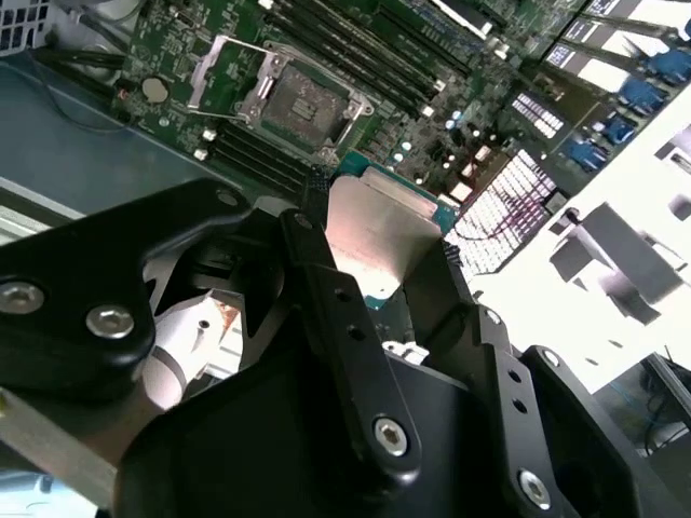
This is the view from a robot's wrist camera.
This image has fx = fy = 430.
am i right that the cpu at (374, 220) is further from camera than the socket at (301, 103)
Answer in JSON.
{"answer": false}
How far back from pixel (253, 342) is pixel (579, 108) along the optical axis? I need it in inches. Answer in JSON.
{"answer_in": 6.6}
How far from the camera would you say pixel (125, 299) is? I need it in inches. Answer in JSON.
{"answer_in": 2.6}
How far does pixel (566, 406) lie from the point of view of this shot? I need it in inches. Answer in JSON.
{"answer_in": 3.9}
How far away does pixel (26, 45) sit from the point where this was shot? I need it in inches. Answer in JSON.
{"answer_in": 12.8}
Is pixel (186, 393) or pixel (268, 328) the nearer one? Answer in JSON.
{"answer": "pixel (268, 328)"}
